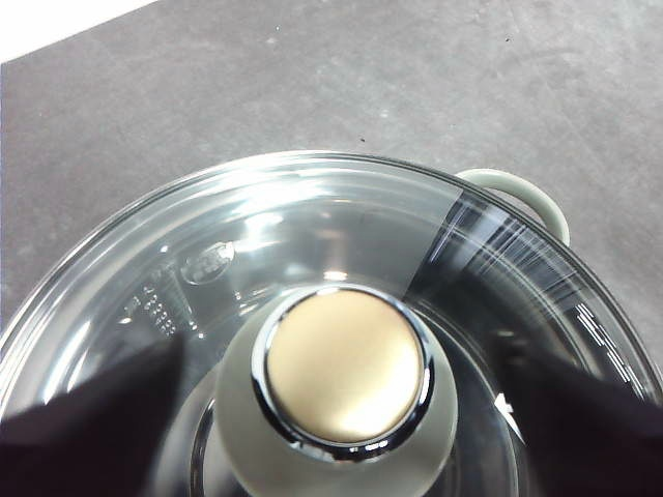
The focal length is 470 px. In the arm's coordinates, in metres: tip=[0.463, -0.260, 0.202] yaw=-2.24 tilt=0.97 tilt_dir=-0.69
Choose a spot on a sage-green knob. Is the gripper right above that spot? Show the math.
Sage-green knob: at (342, 378)
Going straight down, the gripper lands at: (338, 344)
Gap right in the picture ≈ 0.001 m
Gap up in the picture ≈ -0.014 m
Picture right, in the arm's axes = (cos(yaw), sin(yaw)) = (cos(-2.24), sin(-2.24)) = (-0.620, -0.784)
Picture up, in the arm's axes = (-sin(yaw), cos(yaw)) = (0.784, -0.620)
Move = gap right × picture right + gap up × picture up = 0.001 × (-0.620, -0.784) + (-0.014) × (0.784, -0.620) = (-0.012, 0.008) m
Target = tip + move = (0.463, -0.260) + (-0.012, 0.008) = (0.451, -0.252) m
Distance to move = √((-0.012)² + 0.008²) = 0.014 m
Lined up (within 0.02 m)? 0.014 < 0.02, so yes
